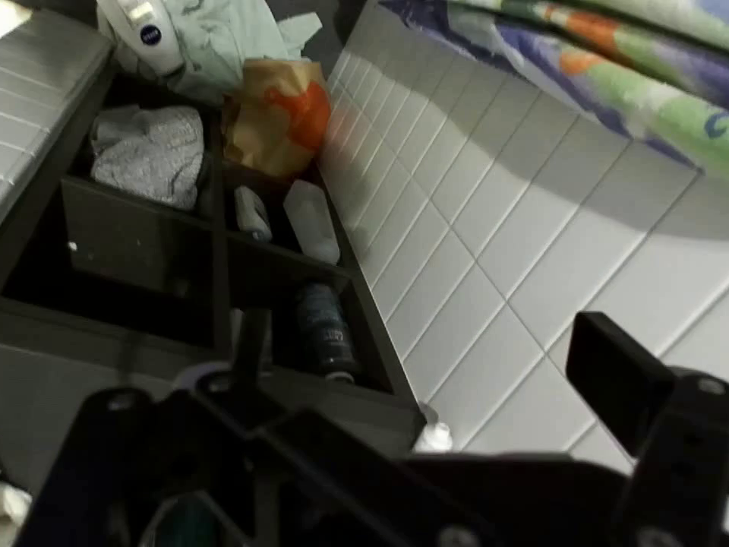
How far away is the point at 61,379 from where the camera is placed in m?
0.42

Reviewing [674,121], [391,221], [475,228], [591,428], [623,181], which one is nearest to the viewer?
[674,121]

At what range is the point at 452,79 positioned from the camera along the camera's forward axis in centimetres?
78.5

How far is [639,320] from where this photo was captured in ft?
1.41

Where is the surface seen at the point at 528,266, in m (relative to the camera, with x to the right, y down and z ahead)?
(0.154, -0.007, 0.541)

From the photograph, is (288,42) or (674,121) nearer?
(674,121)

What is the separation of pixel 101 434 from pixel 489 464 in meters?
0.07

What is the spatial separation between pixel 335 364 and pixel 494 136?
321 millimetres

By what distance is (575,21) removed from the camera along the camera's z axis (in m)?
0.40

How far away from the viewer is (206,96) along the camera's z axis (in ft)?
3.82

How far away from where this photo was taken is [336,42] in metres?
1.25

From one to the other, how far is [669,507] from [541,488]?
0.02 m

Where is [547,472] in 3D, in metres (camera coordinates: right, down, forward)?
(0.030, 0.033, 0.095)

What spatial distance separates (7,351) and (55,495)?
1.271 ft

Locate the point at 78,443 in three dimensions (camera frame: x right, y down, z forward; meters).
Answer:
(-0.049, 0.029, 0.092)

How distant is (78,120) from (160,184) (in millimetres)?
153

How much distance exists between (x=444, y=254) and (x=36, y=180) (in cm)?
48.0

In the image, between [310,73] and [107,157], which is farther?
[310,73]

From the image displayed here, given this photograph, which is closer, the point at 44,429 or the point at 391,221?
the point at 44,429

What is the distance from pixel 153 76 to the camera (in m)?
1.13

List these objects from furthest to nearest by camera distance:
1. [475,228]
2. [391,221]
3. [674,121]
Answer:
1. [391,221]
2. [475,228]
3. [674,121]

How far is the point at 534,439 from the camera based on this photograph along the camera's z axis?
46.6cm

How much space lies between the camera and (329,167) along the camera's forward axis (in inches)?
43.51
